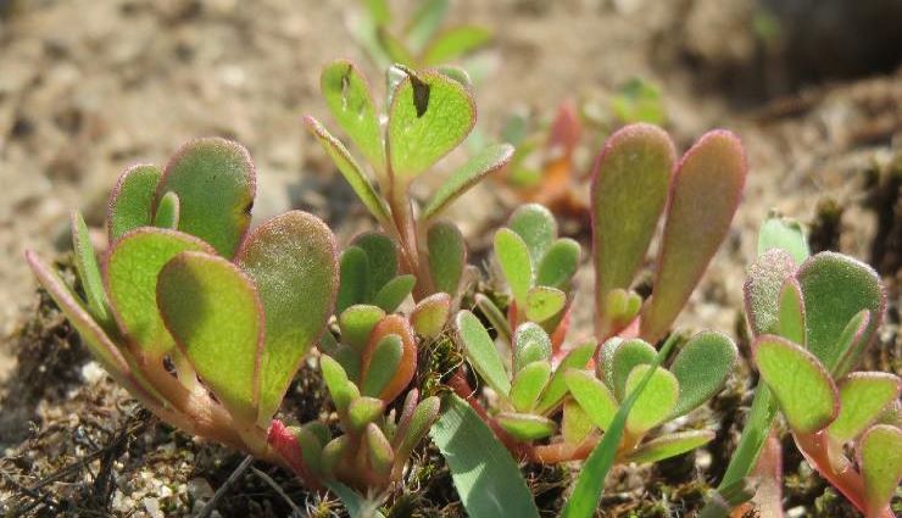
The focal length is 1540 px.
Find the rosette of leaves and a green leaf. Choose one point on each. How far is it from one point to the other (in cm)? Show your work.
Rosette of leaves: pixel (200, 296), depth: about 16.9 cm
Green leaf: pixel (289, 294), depth: about 18.0 cm
Difference across the image: about 0.9 cm
Depth difference = 18.0 - 16.9 = 1.1 cm
Total distance = sqrt(difference across the image^2 + depth difference^2) = sqrt(0.9^2 + 1.1^2) = 1.4 cm
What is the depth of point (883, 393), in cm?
17.4
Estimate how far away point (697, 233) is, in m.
0.20
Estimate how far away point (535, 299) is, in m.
0.20
